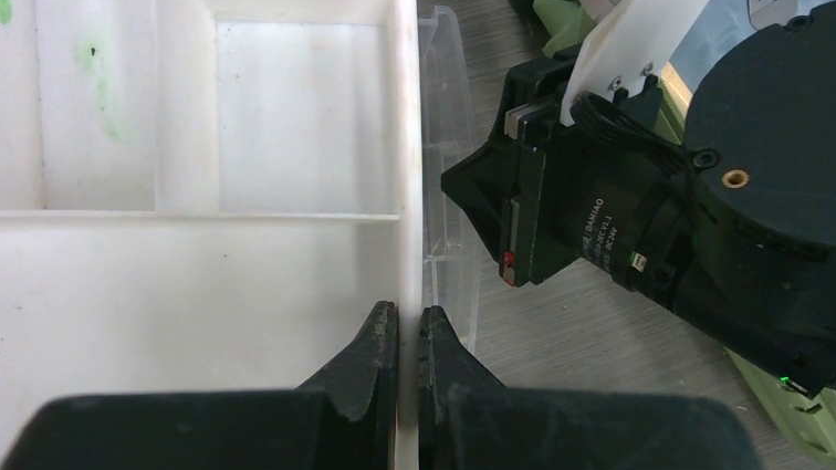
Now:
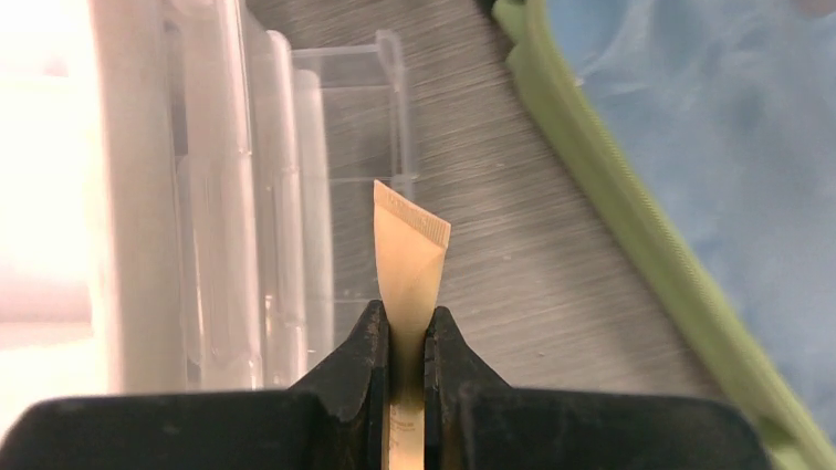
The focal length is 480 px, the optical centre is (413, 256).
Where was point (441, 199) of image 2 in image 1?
hidden
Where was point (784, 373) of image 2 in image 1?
hidden
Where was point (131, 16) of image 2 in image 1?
out of view
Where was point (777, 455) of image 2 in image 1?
on the gripper
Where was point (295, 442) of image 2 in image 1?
on the gripper
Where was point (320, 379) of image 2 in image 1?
on the gripper
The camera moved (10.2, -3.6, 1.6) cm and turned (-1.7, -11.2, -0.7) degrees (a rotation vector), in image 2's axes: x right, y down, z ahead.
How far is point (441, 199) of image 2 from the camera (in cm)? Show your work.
In image 1: hidden, so can't triangulate
Depth: about 32.9 cm
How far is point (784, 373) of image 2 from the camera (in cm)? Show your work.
In image 1: hidden, so can't triangulate
Depth: about 31.2 cm
